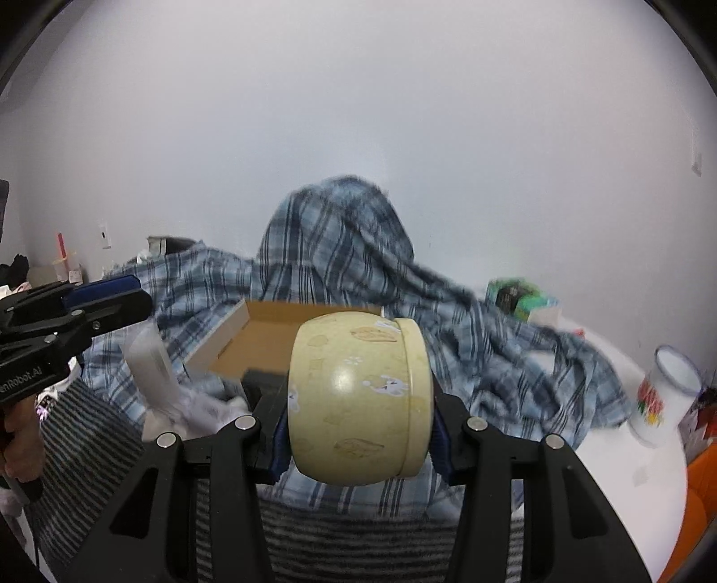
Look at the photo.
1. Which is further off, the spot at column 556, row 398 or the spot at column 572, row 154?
spot at column 572, row 154
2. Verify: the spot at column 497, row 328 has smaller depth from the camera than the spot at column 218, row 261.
Yes
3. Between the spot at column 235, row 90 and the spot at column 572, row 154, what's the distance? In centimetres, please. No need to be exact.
78
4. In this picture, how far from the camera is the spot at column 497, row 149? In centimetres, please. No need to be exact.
45
